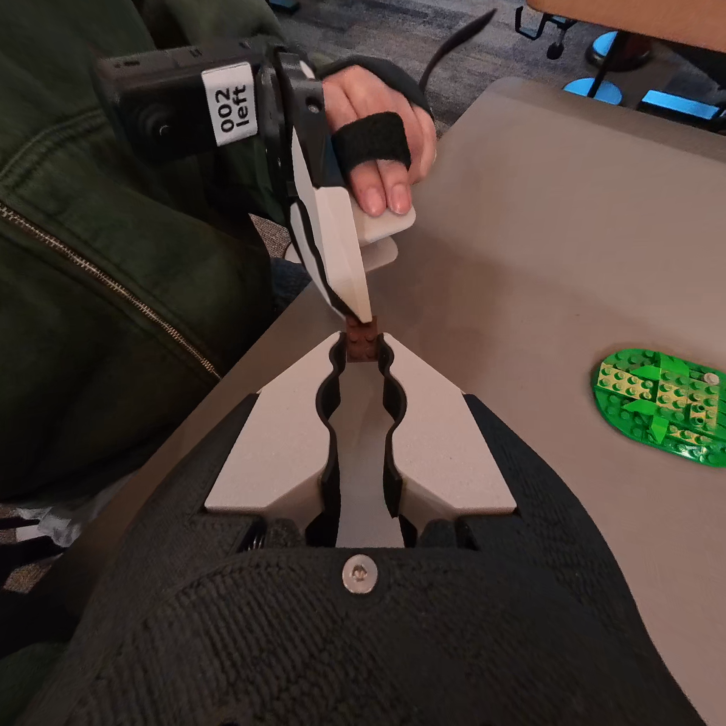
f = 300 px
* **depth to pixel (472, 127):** 0.30 metres
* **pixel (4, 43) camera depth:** 0.15 metres
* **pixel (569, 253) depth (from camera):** 0.24 metres
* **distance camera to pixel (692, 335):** 0.21 metres
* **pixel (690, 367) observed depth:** 0.20 metres
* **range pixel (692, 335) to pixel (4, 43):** 0.44 metres
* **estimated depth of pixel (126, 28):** 0.19 metres
